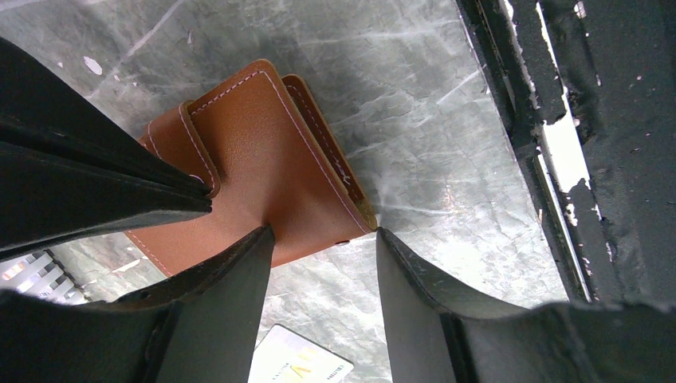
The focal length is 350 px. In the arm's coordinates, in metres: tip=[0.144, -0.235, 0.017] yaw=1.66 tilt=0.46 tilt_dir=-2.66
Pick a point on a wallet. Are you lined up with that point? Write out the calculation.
Wallet: at (247, 139)
Spot straight below the gripper: (323, 234)
Error right in the image ≈ -0.027 m
Error up in the image ≈ 0.044 m
Image right, in the arm's axes = (cos(yaw), sin(yaw)) = (cos(1.66), sin(1.66)) = (-0.089, 0.996)
Image up, in the arm's axes = (-sin(yaw), cos(yaw)) = (-0.996, -0.089)
Move = error right × image right + error up × image up = -0.027 × (-0.089, 0.996) + 0.044 × (-0.996, -0.089) = (-0.041, -0.031) m
New position = tip + move = (0.144, -0.235) + (-0.041, -0.031) = (0.103, -0.266) m
Length of the move = √((-0.041)² + (-0.031)²) = 0.051 m
Lined up (within 0.02 m)? 0.051 ≥ 0.02, so no
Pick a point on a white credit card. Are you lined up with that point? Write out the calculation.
White credit card: at (292, 361)
Spot straight below the gripper: (323, 234)
Error right in the image ≈ -0.022 m
Error up in the image ≈ -0.103 m
Image right, in the arm's axes = (cos(yaw), sin(yaw)) = (cos(1.66), sin(1.66)) = (-0.089, 0.996)
Image up, in the arm's axes = (-sin(yaw), cos(yaw)) = (-0.996, -0.089)
Move = error right × image right + error up × image up = -0.022 × (-0.089, 0.996) + (-0.103) × (-0.996, -0.089) = (0.105, -0.013) m
New position = tip + move = (0.144, -0.235) + (0.105, -0.013) = (0.249, -0.248) m
Length of the move = √(0.105² + (-0.013)²) = 0.106 m
Lined up (within 0.02 m)? 0.106 ≥ 0.02, so no
